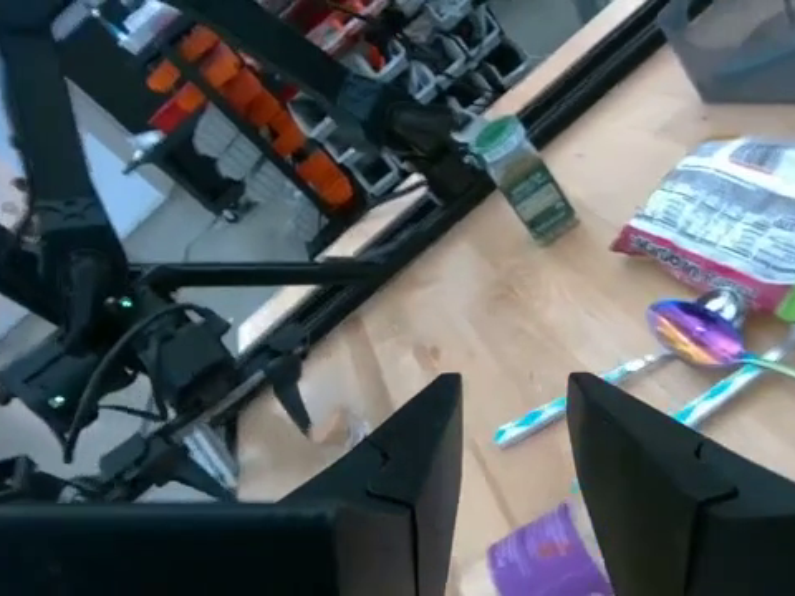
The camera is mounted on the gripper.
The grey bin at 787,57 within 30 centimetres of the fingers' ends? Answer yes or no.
no
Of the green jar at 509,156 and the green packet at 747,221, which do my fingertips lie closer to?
the green packet
